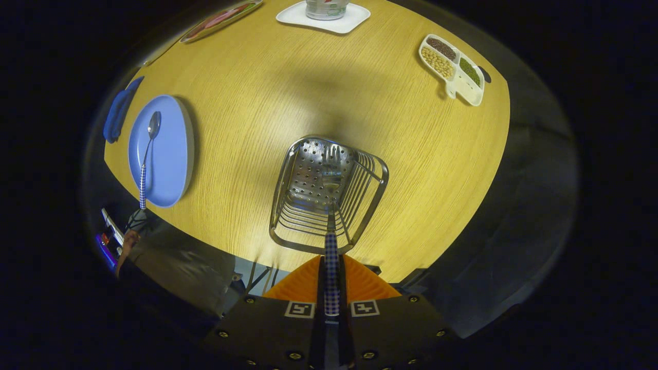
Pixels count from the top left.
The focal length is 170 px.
**Question:** Which one is farther, camera-wise: the point at [279, 103] or the point at [476, 195]? Answer in a sentence.
**Answer:** The point at [476, 195] is deeper.

**Question:** Can you tell how far the point at [219, 113] is from the camera (cm)? Answer in a sentence.
**Answer:** I'd say 16.4cm.

**Question:** Estimate the distance between the camera and the point at [362, 102]. Use cm. Tell me briefly.
**Answer:** Around 18.2cm.

**Question:** Check whether the distance from the camera to the point at [339, 166] is below 40cm.
**Answer:** Yep.

**Question:** Estimate the distance that separates the point at [438, 145] and the point at [219, 113]. Use cm. Tell me briefly.
**Answer:** 31.7cm or so.

**Question:** What distance separates the point at [350, 124] from the camera (cm)? Tell me briefly.
**Answer:** 19.2cm from the camera.

